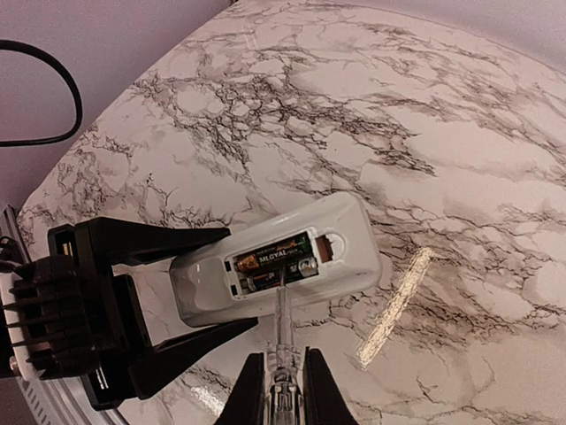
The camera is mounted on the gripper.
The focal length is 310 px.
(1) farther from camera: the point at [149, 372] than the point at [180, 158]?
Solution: no
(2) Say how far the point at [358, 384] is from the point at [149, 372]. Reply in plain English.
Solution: It comes to 16.2 centimeters.
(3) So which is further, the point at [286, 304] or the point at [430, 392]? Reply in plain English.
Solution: The point at [430, 392] is the more distant one.
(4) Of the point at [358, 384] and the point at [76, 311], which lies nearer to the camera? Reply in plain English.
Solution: Should be the point at [76, 311].
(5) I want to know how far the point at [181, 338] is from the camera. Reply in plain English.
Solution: It's roughly 16.5 centimeters from the lens.
